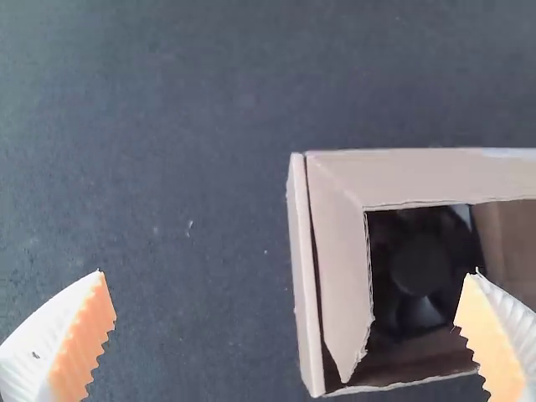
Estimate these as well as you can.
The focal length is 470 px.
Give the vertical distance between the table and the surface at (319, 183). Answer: Approx. 10.6 centimetres
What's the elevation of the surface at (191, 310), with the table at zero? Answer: Approx. 0.0 centimetres
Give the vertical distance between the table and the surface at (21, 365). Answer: Approx. 23.0 centimetres
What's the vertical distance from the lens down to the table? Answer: Approx. 32.2 centimetres
